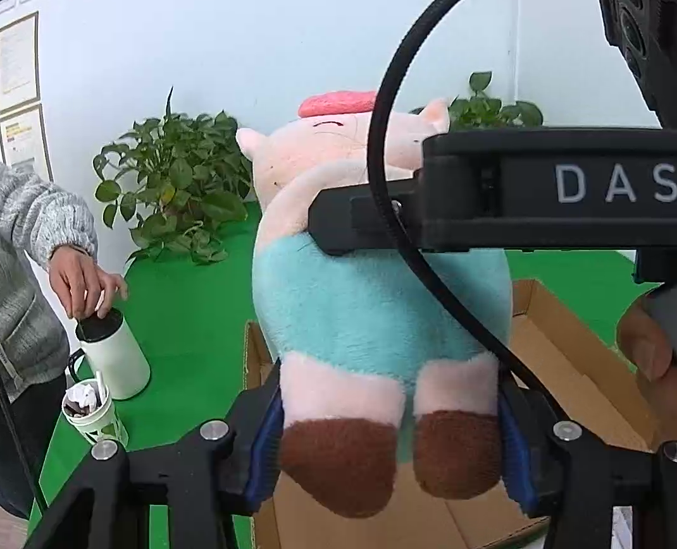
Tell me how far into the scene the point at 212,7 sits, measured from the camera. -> 83.5 centimetres
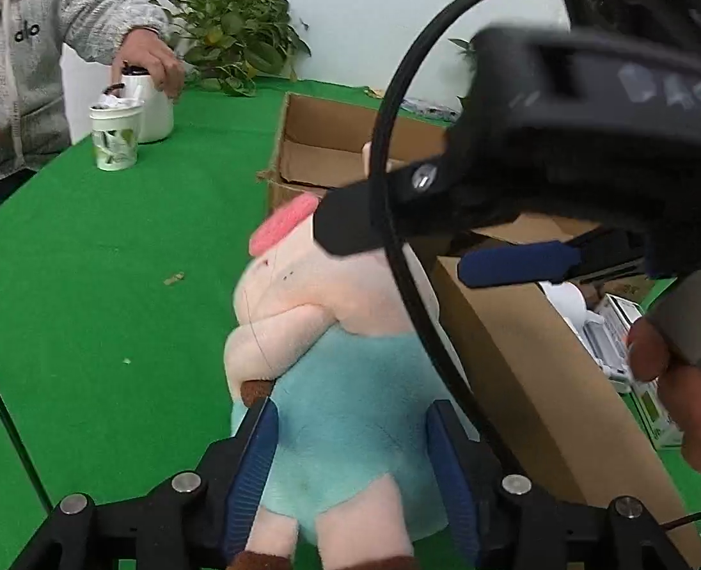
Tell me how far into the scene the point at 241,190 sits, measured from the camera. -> 39.3 centimetres
